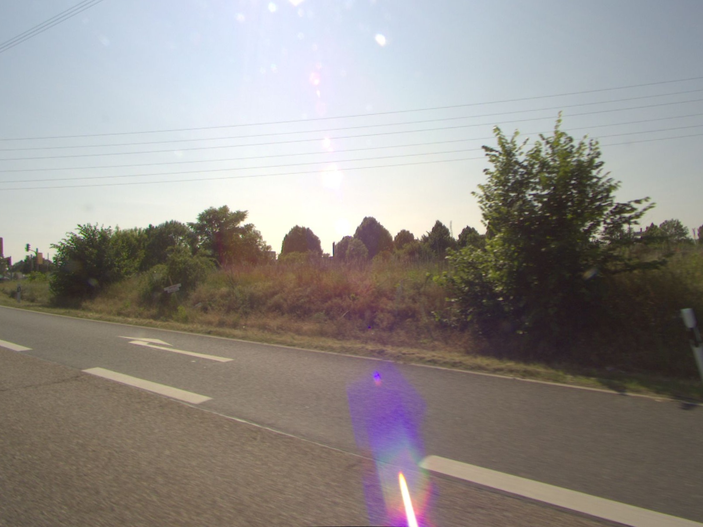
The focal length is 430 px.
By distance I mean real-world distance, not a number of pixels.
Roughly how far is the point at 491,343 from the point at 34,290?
2894 cm

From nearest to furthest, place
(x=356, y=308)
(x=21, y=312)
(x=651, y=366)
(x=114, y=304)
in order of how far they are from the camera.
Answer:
1. (x=651, y=366)
2. (x=356, y=308)
3. (x=21, y=312)
4. (x=114, y=304)

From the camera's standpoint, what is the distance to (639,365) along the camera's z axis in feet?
23.7

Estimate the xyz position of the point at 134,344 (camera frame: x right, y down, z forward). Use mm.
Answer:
(-4672, 1668, 9271)

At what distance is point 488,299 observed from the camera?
9213 mm

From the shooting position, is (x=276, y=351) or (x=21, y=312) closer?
(x=276, y=351)

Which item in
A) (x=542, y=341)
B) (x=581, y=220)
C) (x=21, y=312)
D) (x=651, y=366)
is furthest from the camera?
(x=21, y=312)

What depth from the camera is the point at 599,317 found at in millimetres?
8108

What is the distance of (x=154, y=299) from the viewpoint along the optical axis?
1851cm

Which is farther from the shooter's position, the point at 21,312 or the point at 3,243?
the point at 3,243

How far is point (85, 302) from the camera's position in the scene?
20.4 meters

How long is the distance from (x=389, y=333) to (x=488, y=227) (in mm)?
3355

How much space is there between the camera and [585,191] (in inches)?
344

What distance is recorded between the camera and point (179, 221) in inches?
2627

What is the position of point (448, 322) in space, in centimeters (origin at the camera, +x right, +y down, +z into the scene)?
(231, 135, 1021)

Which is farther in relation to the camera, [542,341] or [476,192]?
[476,192]

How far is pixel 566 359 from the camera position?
7845 millimetres

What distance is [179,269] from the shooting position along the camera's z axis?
19.4 metres

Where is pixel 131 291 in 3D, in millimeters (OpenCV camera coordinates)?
(-10522, 1305, 20663)

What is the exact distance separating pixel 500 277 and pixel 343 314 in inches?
190

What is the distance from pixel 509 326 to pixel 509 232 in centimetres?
207

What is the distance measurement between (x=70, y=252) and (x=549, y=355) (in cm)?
2476

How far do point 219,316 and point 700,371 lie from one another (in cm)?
1256
